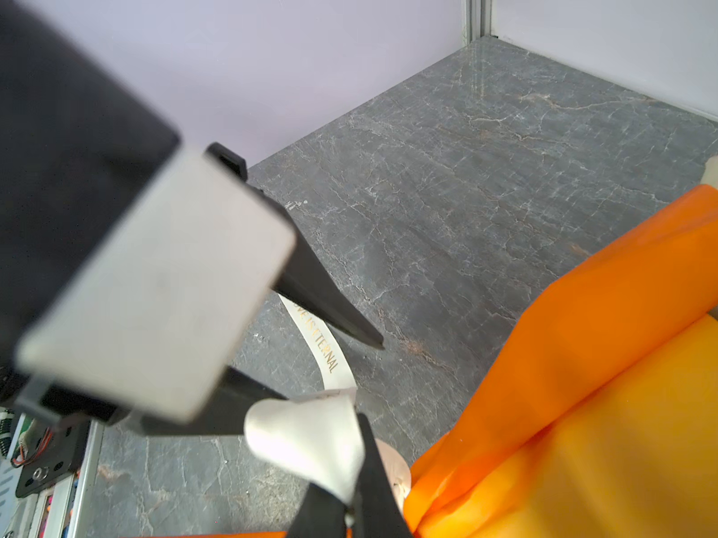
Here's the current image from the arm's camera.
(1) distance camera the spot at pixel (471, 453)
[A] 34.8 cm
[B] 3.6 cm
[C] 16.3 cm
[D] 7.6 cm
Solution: [C] 16.3 cm
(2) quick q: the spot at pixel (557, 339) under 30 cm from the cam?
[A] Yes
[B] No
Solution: [A] Yes
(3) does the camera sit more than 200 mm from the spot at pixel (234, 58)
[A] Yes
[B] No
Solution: [A] Yes
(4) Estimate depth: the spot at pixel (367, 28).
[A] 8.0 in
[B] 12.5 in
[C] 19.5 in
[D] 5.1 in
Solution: [C] 19.5 in
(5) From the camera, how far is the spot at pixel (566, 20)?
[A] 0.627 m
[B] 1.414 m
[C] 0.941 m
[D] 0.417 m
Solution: [D] 0.417 m
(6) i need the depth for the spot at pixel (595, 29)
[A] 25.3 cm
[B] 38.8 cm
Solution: [B] 38.8 cm
